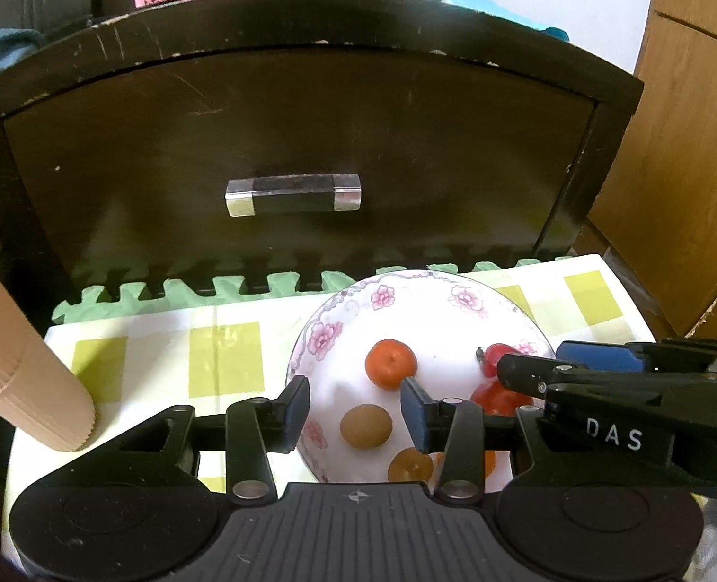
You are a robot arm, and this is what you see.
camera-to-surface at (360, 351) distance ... 0.240 metres
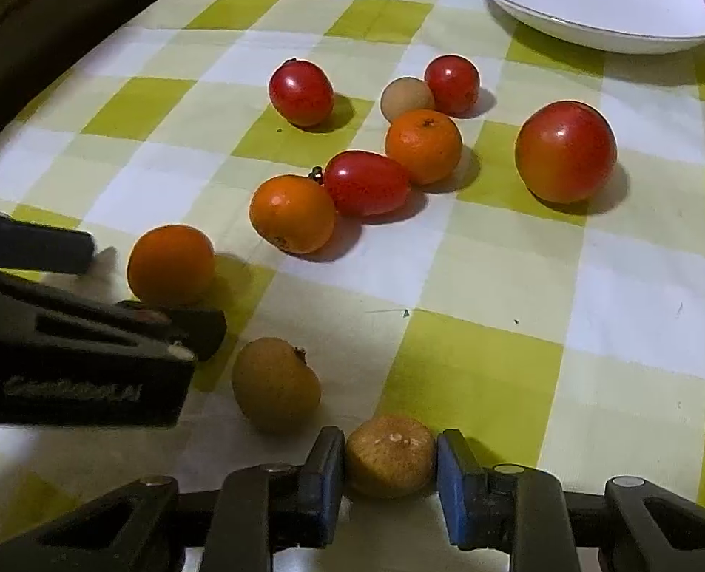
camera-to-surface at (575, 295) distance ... 0.193 metres
